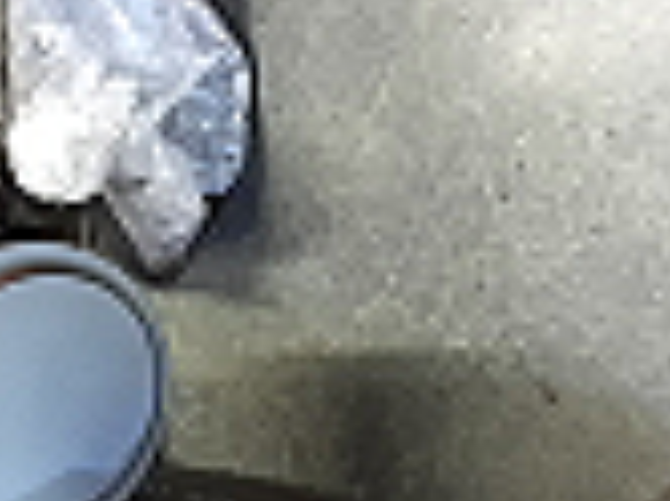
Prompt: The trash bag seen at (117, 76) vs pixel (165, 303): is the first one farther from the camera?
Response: No

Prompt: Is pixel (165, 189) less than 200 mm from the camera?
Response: No

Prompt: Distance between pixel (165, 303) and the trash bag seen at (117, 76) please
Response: 267 mm

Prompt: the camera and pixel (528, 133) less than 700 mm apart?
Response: Yes

